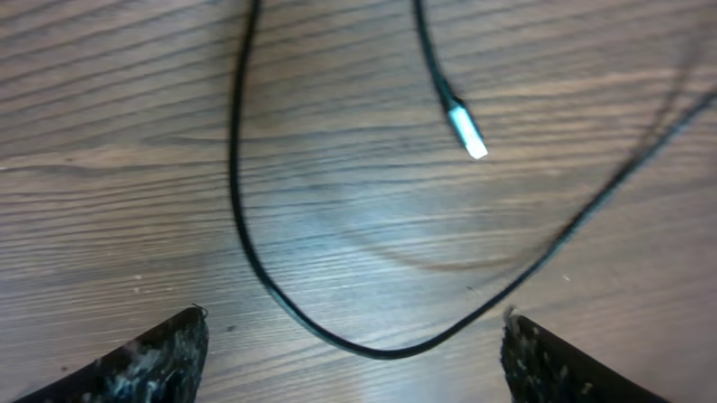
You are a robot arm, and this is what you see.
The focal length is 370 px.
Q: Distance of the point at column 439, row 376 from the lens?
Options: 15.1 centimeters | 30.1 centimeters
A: 30.1 centimeters
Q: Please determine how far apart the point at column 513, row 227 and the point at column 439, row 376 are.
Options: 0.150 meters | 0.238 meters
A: 0.150 meters
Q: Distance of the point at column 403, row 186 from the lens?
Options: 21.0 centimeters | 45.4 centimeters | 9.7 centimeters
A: 21.0 centimeters
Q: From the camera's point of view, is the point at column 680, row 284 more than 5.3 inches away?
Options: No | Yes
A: Yes
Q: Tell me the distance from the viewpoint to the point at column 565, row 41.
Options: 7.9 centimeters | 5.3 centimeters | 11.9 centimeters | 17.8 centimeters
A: 17.8 centimeters
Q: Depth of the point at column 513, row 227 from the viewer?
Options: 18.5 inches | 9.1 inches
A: 9.1 inches
